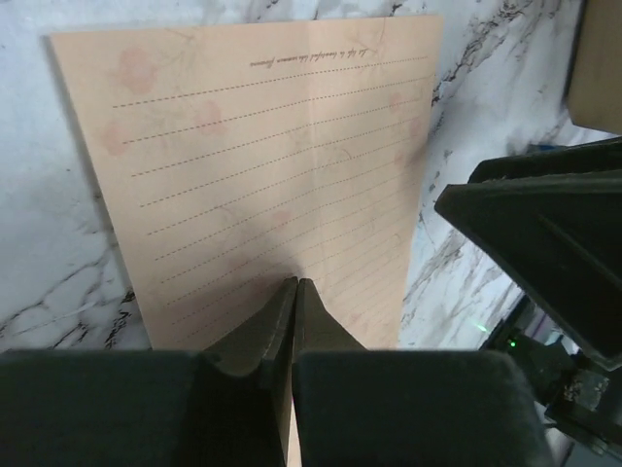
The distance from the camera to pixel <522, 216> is 0.135 meters.
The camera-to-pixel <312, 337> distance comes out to 0.087 meters.
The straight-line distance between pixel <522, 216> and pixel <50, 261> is 0.145 meters.
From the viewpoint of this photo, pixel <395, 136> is 0.166 meters away.
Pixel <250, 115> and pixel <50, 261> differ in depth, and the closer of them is pixel <50, 261>.
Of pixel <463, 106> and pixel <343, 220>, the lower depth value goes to pixel <343, 220>.
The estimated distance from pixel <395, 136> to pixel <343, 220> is 0.043 meters.
